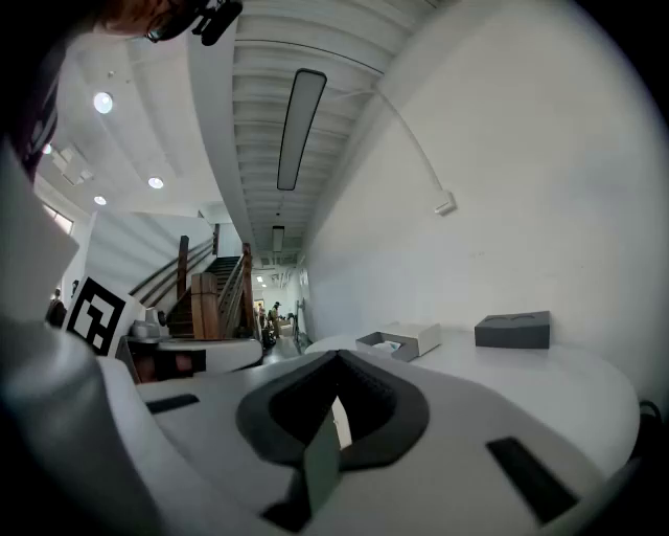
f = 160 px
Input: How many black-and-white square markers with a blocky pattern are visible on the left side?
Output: One
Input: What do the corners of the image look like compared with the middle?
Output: Dark, almost black
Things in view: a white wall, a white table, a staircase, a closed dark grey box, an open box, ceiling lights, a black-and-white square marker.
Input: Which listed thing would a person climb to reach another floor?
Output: Staircase
Input: Guess how far the small box @ (397, 341) is from the lens. In centimeters, please.
Output: 59 cm.
Input: Let me know the depth of the surface at (303, 232). In centimeters, please.
Output: 326 cm.
